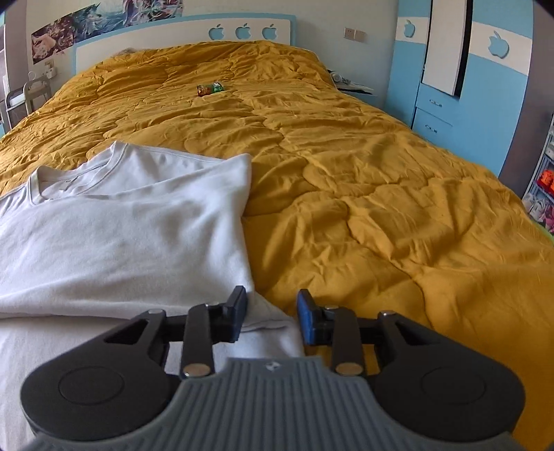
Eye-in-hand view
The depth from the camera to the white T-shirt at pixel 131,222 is nineteen centimetres.
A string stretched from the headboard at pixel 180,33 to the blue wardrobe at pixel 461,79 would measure one hundred seventy-two centimetres.
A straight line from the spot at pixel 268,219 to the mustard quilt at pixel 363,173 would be sixteen centimetres long.
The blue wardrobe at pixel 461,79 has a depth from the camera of one hundred centimetres.
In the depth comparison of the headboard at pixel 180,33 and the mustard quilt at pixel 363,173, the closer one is the mustard quilt.
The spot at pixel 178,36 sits one hundred twenty centimetres from the camera.
